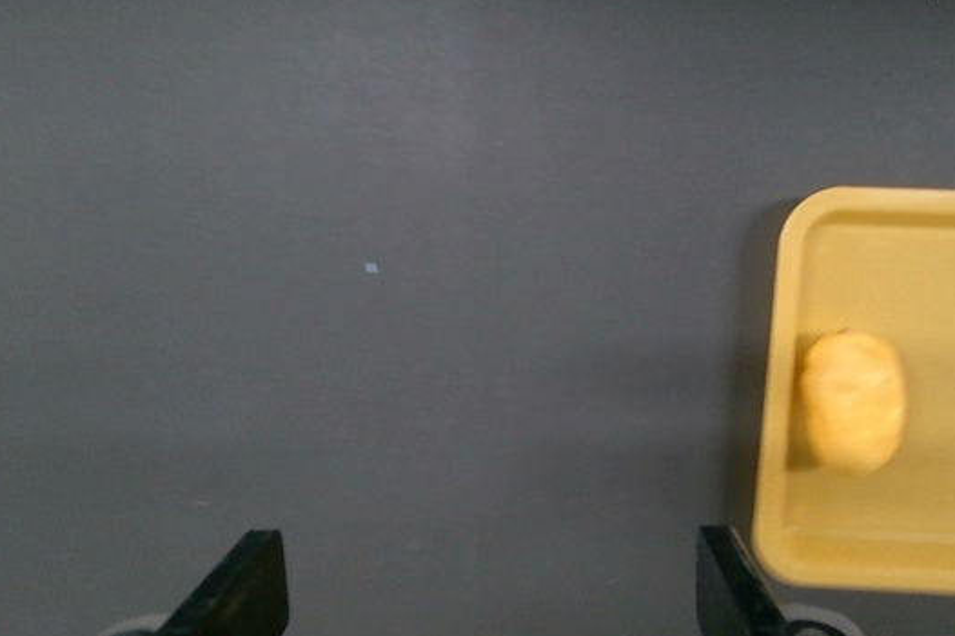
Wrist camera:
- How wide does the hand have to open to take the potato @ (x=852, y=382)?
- 6.0 cm
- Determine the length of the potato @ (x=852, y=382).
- 8.8 cm
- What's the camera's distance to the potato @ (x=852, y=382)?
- 43.2 cm
